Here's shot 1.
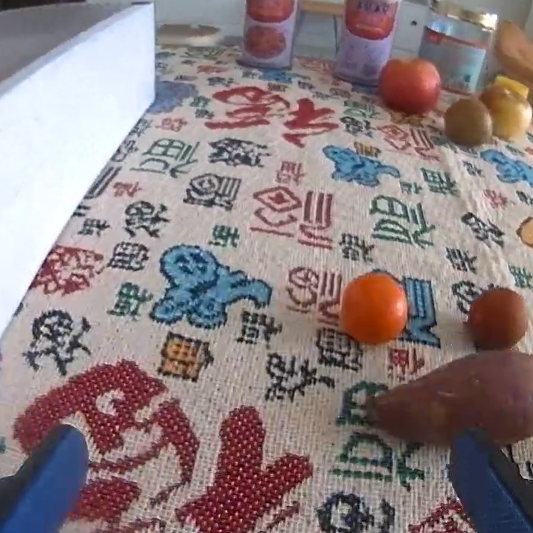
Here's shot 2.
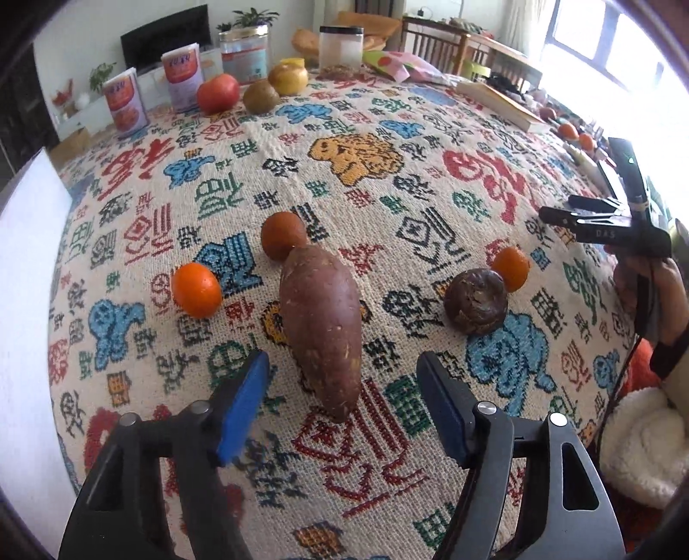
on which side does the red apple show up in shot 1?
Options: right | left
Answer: right
